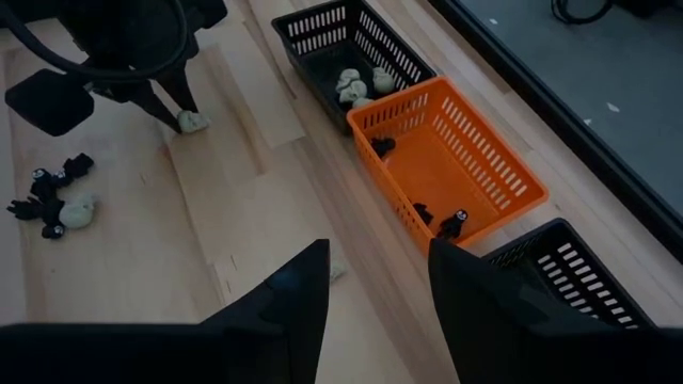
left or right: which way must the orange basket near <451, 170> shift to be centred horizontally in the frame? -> left
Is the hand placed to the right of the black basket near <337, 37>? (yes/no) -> yes
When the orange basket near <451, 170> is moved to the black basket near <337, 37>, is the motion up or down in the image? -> up
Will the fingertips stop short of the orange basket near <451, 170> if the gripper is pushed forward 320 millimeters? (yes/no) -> no
